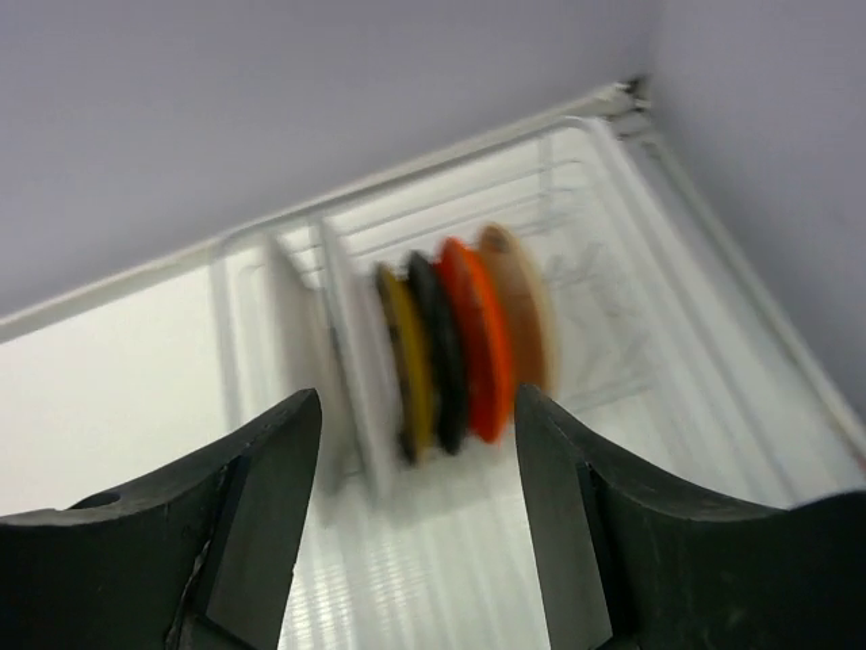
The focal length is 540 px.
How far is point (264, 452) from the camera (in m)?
0.101
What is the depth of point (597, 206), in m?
0.496
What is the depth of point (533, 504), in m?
0.124
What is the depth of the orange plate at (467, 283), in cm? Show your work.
Physical size ≈ 12.2 cm
Edge pixels: (459, 239), (500, 434)
Size in the image = √((500 − 459)² + (434 − 239)²) = 199 px
Distance from the camera = focal length × physical size / size in the image = 540 × 12.2 / 199 = 33.1 cm
